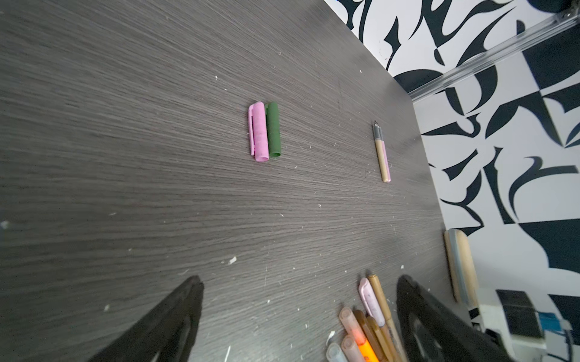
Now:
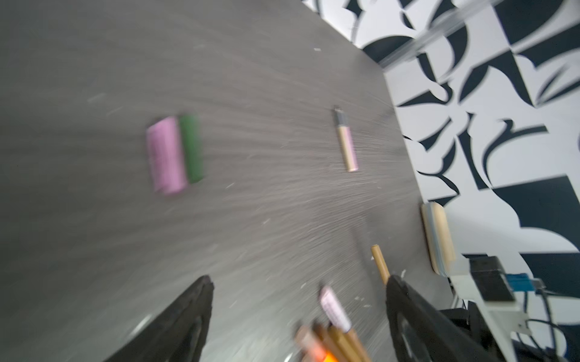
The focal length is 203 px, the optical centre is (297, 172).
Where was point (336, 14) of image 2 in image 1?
[375, 44]
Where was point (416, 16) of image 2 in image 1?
[446, 54]
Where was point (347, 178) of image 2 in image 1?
[381, 186]
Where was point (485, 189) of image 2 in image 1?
[511, 223]
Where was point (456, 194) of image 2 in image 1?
[480, 225]
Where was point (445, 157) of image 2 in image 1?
[470, 187]
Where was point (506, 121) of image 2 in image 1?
[534, 158]
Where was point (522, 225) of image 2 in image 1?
[551, 265]
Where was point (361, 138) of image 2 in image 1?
[393, 155]
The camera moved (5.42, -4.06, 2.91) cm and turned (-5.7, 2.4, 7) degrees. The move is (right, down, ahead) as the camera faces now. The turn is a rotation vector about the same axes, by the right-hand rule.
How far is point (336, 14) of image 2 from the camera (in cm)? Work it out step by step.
In image 1: (375, 44)
Lens distortion: small, but non-square pixels can throw off triangulation
Estimated depth ≈ 52.2 cm
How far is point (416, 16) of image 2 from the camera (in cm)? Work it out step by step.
In image 1: (446, 54)
Lens distortion: small, but non-square pixels can throw off triangulation
Estimated depth ≈ 59.4 cm
